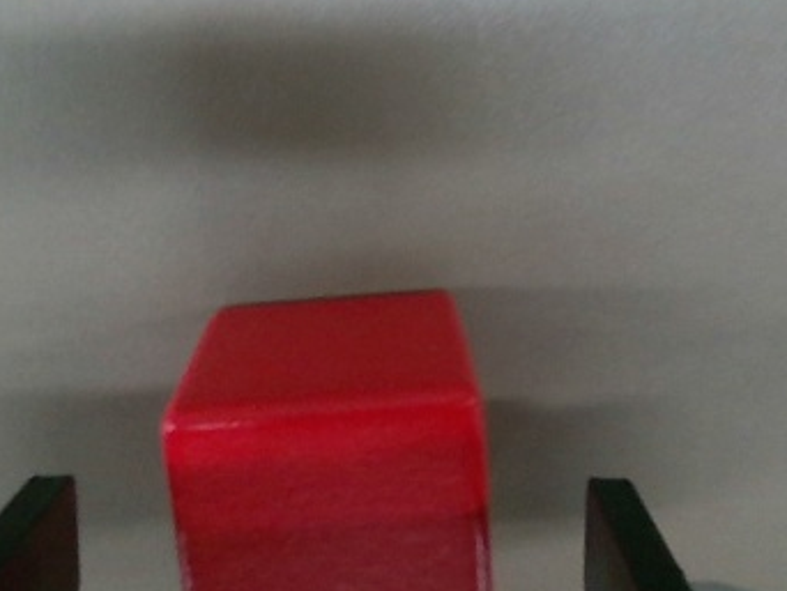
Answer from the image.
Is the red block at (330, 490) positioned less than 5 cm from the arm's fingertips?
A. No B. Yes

B

